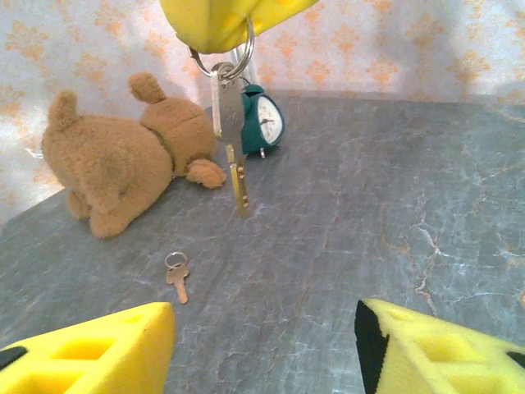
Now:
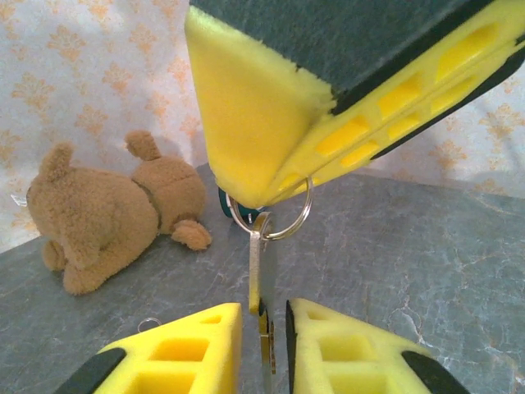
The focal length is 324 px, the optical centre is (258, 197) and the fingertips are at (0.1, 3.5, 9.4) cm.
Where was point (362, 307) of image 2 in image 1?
[378, 226]
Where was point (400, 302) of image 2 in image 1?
[417, 219]
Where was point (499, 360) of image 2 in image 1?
[515, 263]
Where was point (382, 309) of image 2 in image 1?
[398, 227]
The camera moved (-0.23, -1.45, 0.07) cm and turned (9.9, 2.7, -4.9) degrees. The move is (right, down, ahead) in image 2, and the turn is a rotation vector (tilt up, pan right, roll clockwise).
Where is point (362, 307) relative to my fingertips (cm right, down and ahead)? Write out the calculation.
Same point in image 1: (378, 226)
Lens distortion: small, but there's too little parallax to triangulate reliably
Estimated depth ≈ 31.5 cm
Right of the camera = (x − centre x) × depth / focal length = (362 − 258) × 31.5 / 324 = 10.1 cm
Down from the camera = (y − centre y) × depth / focal length = (307 − 197) × 31.5 / 324 = 10.7 cm
From the fingertips = (right, down, depth) − fingertips = (10.1, 10.7, 31.5) − (0.1, 3.5, 9.4) = (10.0, 7.2, 22.1) cm
If I closed now, would that point be between the fingertips? no
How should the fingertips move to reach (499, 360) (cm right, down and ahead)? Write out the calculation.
Same point in image 1: (515, 263)
Lens distortion: small, but there's too little parallax to triangulate reliably
Estimated depth ≈ 24.9 cm
Right of the camera ≈ 18.8 cm
Down from the camera ≈ 12.7 cm
From the fingertips = (right, down, depth) − fingertips = (18.8, 12.7, 24.9) − (0.1, 3.5, 9.4) = (18.7, 9.2, 15.5) cm
If I closed now, would that point be between the fingertips? no
